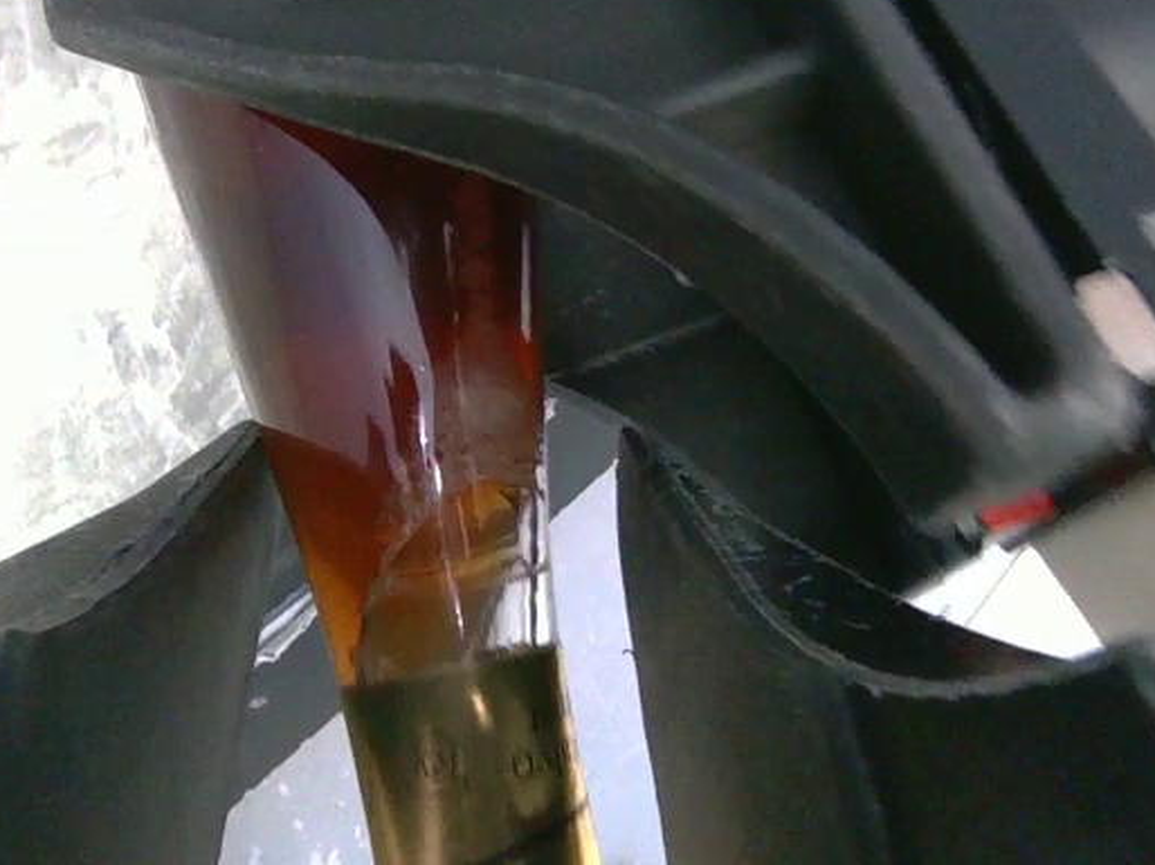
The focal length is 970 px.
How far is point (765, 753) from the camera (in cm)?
7.0
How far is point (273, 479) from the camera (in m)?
0.134
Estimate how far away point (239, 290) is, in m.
0.122
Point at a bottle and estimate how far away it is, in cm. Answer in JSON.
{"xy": [367, 248], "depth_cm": 11.5}
